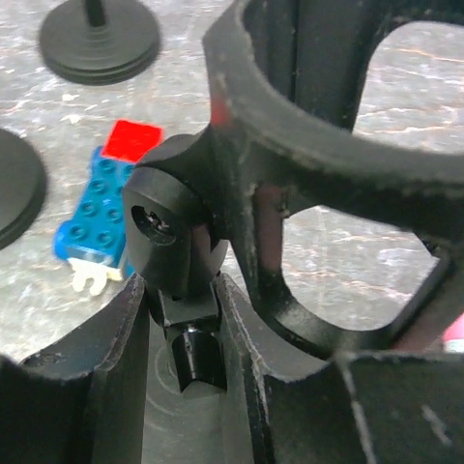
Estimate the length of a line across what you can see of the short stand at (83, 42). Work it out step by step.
True span ≈ 10.4 cm
Edges: (40, 42), (159, 42)
Apparent span = 159 − 40 = 119 px
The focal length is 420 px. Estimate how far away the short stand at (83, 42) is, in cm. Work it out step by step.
Depth = focal length × true span / apparent span = 420 × 10.4 / 119 = 36.7 cm
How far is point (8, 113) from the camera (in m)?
0.340
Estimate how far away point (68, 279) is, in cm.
27.2
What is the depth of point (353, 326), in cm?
25.7
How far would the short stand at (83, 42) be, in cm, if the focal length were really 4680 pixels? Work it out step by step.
Depth = focal length × true span / apparent span = 4680 × 10.4 / 119 = 409.0 cm
